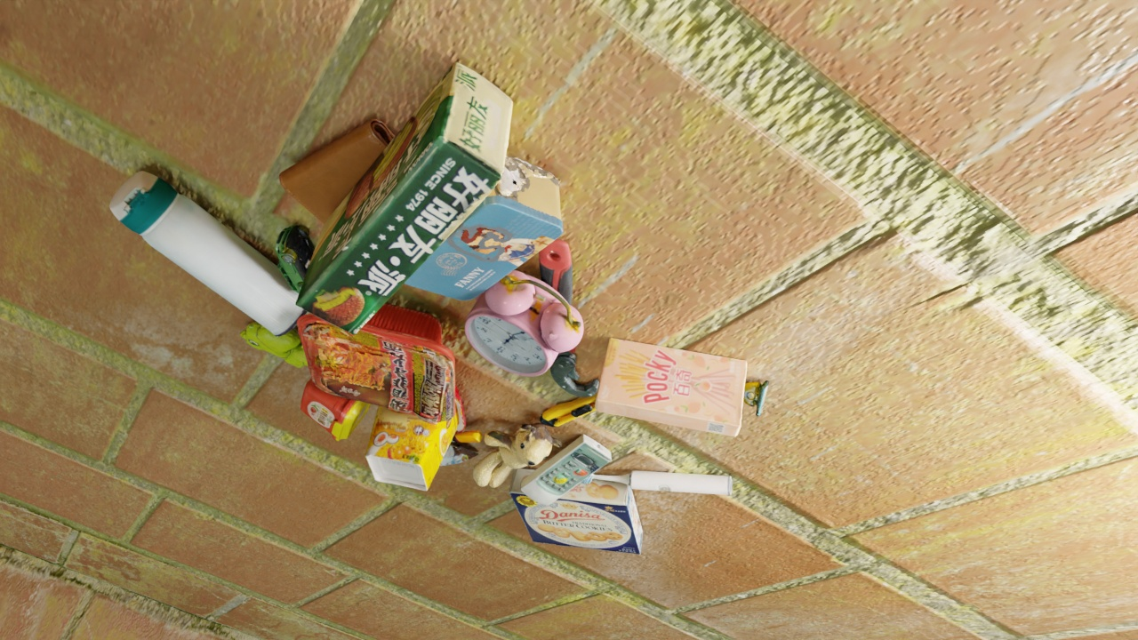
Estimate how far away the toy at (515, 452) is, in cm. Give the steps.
Edge pixels: (472, 476), (549, 432)
Actual span parallel to the image plane ≈ 12.4 cm
Span in the image = √((549 - 472)² + (476 - 432)²) = 89 px
Focal length ≈ 820 px
Distance = focal length × actual span / span in the image = 820 × 12.4 / 89 = 114.2 cm
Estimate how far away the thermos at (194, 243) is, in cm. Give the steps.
Edge pixels: (121, 185), (297, 318)
Actual span parallel to the image plane ≈ 24.4 cm
Span in the image = √((297 - 121)² + (318 - 185)²) = 221 px
Distance = focal length × actual span / span in the image = 820 × 24.4 / 221 = 90.5 cm
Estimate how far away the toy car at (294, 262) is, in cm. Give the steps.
Edge pixels: (305, 226), (287, 282)
Actual span parallel to the image plane ≈ 6.4 cm
Span in the image = √((305 - 287)² + (282 - 226)²) = 59 px
Distance = focal length × actual span / span in the image = 820 × 6.4 / 59 = 88.9 cm
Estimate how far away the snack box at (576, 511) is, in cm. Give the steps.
Edge pixels: (512, 500), (640, 519)
Actual span parallel to the image plane ≈ 19.9 cm
Span in the image = √((640 - 512)² + (519 - 500)²) = 129 px
Distance = focal length × actual span / span in the image = 820 × 19.9 / 129 = 126.5 cm
